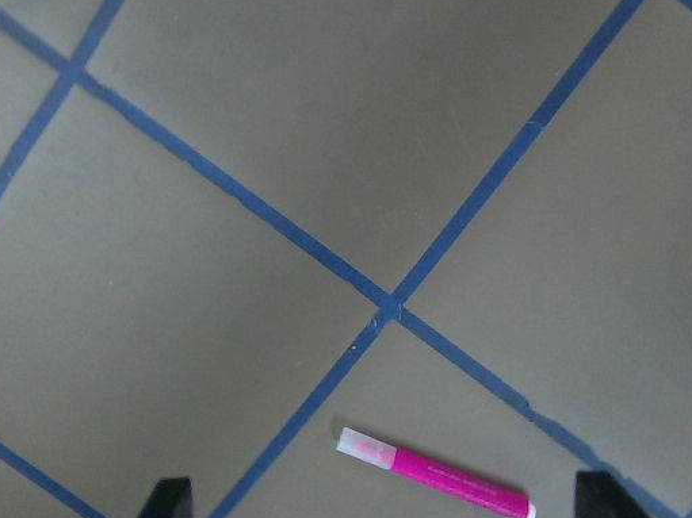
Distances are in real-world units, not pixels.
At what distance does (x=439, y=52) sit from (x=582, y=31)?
8.0 cm

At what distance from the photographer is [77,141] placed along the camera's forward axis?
14.83 inches

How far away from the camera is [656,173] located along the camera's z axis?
367mm

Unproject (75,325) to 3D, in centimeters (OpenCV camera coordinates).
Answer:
(-17.3, 4.2, 39.8)

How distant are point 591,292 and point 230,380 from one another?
22.9 centimetres

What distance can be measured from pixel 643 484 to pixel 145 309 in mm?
334

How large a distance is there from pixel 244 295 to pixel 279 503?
0.143m

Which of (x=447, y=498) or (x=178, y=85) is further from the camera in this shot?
(x=447, y=498)

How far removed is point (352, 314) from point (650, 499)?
22.4cm

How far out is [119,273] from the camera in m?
0.391

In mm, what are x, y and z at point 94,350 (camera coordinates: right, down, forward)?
(-161, 59, 400)

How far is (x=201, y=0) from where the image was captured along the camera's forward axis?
0.359 meters

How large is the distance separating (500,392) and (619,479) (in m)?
0.096

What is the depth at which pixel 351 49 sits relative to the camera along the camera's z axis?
361 millimetres

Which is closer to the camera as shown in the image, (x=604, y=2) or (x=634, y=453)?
(x=604, y=2)

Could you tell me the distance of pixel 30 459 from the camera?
0.416 metres

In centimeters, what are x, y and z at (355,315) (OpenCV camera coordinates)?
(0.6, 3.5, 38.9)

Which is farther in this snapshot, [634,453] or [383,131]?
[634,453]

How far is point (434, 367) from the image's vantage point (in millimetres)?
393

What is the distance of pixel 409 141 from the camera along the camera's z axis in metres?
0.369

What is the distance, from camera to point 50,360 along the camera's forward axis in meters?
0.403
